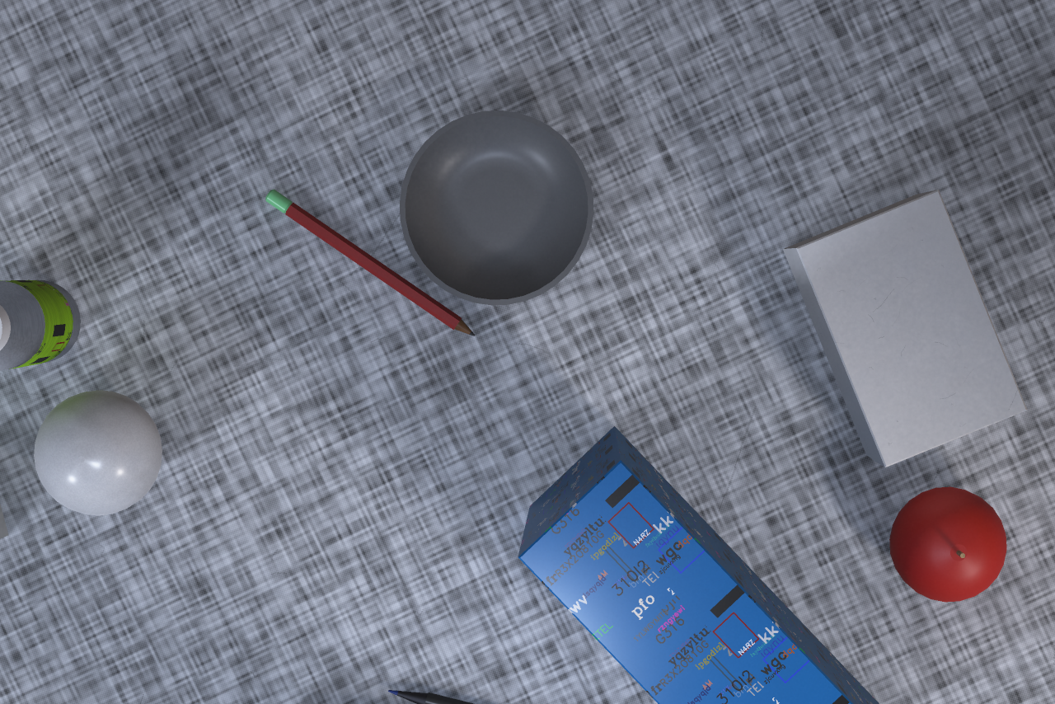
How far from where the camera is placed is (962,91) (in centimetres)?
97.8

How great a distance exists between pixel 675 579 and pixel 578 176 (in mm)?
251

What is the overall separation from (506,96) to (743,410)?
21.4 cm

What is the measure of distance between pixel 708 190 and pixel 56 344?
359 millimetres

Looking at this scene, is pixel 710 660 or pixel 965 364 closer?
pixel 710 660

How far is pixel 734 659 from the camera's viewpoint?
0.82 meters

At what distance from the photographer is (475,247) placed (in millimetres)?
987

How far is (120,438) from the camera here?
94.2cm

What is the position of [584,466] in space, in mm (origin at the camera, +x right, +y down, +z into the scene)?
(29, 59, 933)

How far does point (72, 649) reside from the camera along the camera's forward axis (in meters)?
1.01

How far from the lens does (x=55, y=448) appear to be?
939 millimetres

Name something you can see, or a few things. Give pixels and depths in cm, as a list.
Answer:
- ball (98, 452): 93.6 cm
- box (905, 329): 92.3 cm

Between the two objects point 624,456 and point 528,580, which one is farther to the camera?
point 528,580

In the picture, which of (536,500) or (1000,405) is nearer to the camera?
(1000,405)

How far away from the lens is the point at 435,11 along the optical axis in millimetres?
985

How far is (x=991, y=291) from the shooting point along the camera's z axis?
98.3 cm

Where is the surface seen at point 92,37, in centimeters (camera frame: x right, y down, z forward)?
(-23.8, -17.2, 99.2)
